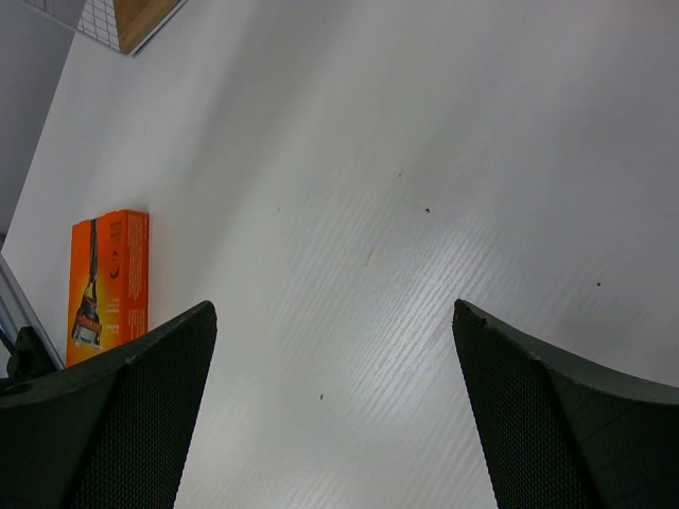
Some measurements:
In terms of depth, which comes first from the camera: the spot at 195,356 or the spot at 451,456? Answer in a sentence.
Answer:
Pretty sure it's the spot at 195,356.
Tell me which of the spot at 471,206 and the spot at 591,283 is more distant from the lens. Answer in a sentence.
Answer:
It would be the spot at 471,206.
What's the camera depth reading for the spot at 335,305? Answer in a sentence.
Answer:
The spot at 335,305 sits about 27.1 centimeters away.
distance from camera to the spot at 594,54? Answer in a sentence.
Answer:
I'd estimate 20.2 centimeters.
